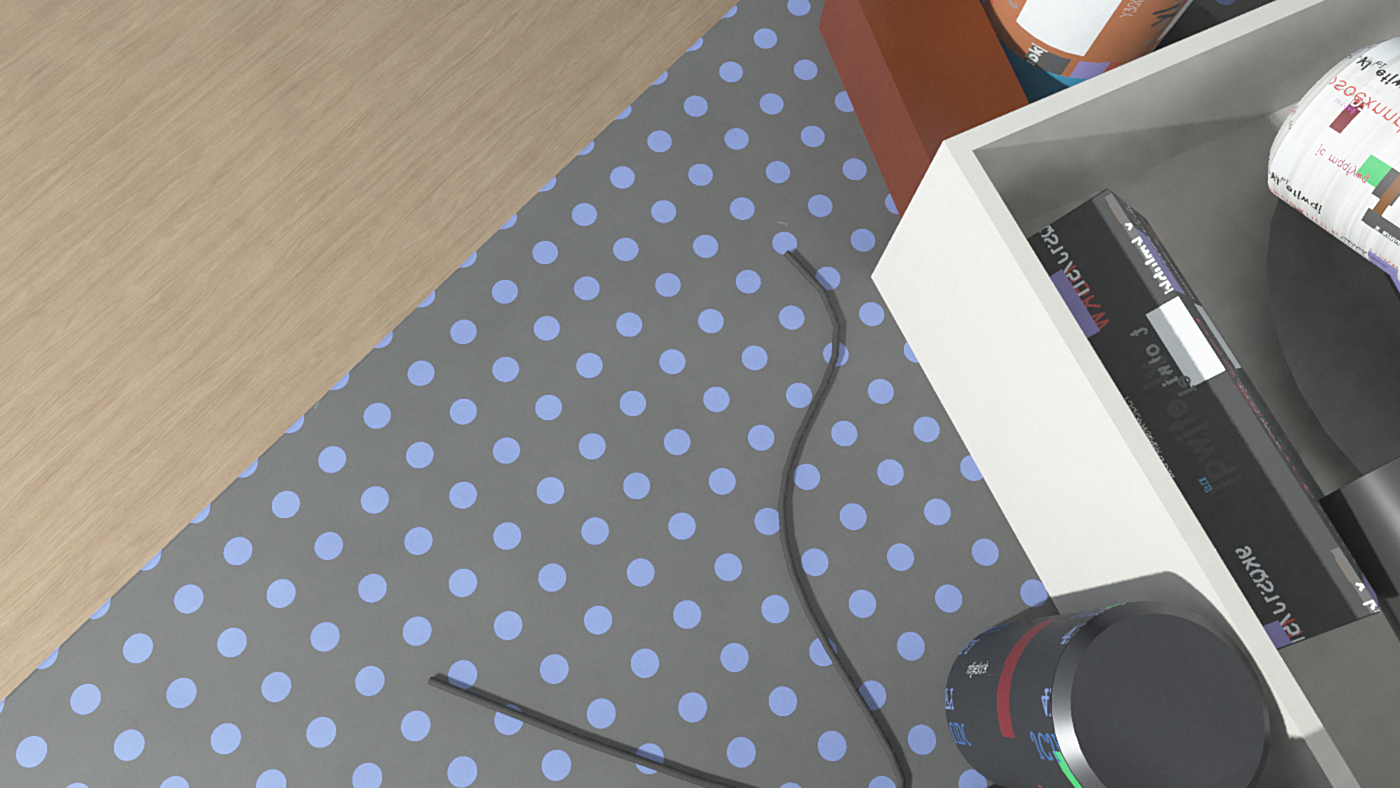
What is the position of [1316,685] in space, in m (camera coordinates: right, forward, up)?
(0.257, 0.417, -0.121)

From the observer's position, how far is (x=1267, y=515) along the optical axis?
13.57 inches

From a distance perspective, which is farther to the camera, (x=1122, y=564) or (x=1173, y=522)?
(x=1122, y=564)

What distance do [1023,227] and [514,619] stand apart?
0.955ft

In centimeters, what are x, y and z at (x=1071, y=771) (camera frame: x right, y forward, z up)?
(10.9, 29.3, -11.0)

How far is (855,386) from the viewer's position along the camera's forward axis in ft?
1.468

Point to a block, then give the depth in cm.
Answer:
[917, 78], 43.3 cm

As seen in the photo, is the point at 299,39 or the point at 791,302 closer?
the point at 791,302

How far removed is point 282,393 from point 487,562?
1052mm

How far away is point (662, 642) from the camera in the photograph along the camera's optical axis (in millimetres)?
412

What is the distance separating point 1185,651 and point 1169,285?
0.433 ft

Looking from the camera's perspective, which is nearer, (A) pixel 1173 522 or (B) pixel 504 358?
(A) pixel 1173 522

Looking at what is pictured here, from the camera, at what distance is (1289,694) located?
0.300 meters

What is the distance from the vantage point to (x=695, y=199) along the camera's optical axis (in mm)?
470

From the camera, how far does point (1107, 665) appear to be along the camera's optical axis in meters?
0.298

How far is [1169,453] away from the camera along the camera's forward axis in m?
0.360

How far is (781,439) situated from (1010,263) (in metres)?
0.137

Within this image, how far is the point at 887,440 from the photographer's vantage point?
17.36 inches
